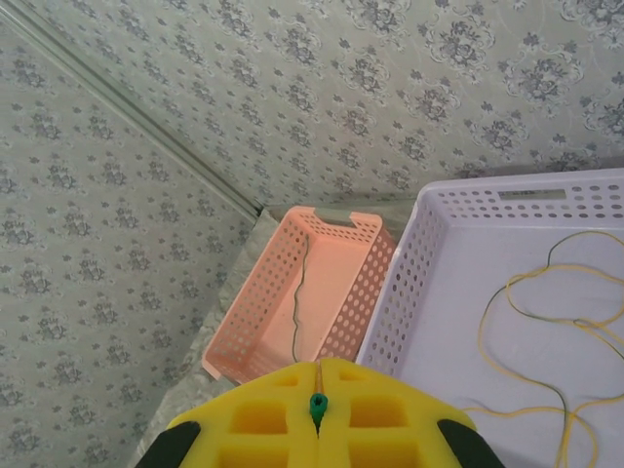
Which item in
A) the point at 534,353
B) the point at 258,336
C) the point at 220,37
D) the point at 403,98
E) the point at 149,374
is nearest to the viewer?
the point at 534,353

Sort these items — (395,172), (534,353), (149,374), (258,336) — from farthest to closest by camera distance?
(149,374) > (258,336) > (395,172) > (534,353)

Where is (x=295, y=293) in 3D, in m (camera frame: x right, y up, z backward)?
(-0.030, -0.102, -0.656)

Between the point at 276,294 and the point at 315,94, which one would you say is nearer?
the point at 315,94

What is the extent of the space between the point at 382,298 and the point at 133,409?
0.61 meters

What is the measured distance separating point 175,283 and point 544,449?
0.70 metres

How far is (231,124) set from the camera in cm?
66.6

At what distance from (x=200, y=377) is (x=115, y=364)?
18.0 centimetres

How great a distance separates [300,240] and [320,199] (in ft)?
0.44

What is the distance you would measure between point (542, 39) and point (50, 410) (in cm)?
88.0

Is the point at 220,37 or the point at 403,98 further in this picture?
the point at 220,37

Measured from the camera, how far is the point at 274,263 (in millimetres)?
649

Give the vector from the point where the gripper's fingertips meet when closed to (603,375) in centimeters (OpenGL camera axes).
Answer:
(26.3, -9.4, -25.0)

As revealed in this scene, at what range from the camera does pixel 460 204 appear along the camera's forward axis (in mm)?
489

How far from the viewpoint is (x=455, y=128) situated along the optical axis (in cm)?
46.5

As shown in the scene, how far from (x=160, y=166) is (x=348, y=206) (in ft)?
1.31

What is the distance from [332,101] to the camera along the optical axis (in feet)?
1.68

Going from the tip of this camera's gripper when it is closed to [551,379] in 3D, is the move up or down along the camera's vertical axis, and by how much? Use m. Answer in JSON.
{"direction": "down", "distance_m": 0.106}

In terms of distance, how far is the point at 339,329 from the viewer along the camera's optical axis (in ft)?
1.58

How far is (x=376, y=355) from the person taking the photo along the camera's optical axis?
43.1cm

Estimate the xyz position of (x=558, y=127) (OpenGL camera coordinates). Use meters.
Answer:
(0.263, 0.115, -0.406)

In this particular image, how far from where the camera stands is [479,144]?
47.3 centimetres

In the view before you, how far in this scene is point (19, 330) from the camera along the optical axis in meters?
0.62

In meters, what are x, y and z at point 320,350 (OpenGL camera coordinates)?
(0.008, -0.140, -0.460)

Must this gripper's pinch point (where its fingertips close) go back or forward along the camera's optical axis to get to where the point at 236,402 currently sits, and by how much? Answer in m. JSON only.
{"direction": "back", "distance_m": 0.022}

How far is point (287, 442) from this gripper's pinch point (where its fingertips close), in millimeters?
35

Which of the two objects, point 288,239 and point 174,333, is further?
point 174,333
